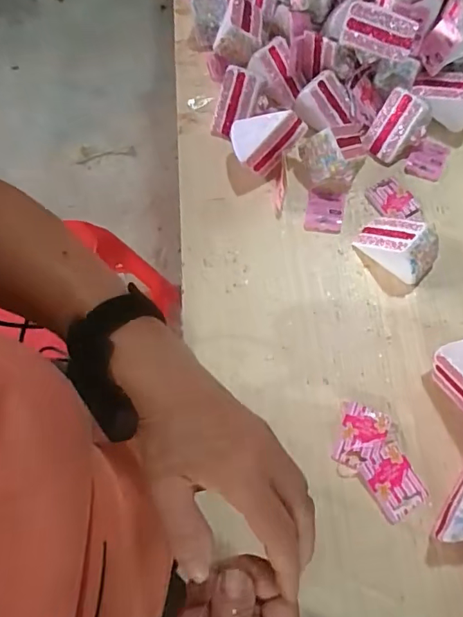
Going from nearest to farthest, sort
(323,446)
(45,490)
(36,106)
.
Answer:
(45,490)
(323,446)
(36,106)

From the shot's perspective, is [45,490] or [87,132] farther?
[87,132]

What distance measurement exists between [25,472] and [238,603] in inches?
5.36

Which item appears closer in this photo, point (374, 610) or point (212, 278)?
point (374, 610)

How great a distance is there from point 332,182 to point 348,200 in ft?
0.119

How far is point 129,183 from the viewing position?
5.205ft

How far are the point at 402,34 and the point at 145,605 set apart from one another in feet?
2.139

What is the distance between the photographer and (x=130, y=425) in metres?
0.369

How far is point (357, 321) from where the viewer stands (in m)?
0.547

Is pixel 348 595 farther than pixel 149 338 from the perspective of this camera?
Yes

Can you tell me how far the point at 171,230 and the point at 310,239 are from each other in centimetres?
101.7

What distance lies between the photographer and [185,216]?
0.626 metres

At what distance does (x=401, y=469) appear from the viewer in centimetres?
48.1

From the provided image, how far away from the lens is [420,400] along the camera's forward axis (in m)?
0.517

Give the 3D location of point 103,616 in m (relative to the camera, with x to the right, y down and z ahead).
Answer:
(-0.078, 0.193, 0.340)

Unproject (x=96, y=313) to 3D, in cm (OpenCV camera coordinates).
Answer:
(-8.9, 0.2, 33.7)

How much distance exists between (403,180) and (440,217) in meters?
0.072

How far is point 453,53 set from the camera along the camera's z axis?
1.831 ft

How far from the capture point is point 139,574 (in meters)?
0.393

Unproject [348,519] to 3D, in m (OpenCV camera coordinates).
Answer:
(0.117, 0.206, 0.489)

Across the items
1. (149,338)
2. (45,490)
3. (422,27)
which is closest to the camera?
(45,490)

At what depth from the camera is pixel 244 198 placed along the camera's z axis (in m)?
0.627

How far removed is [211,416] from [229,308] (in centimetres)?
28.6
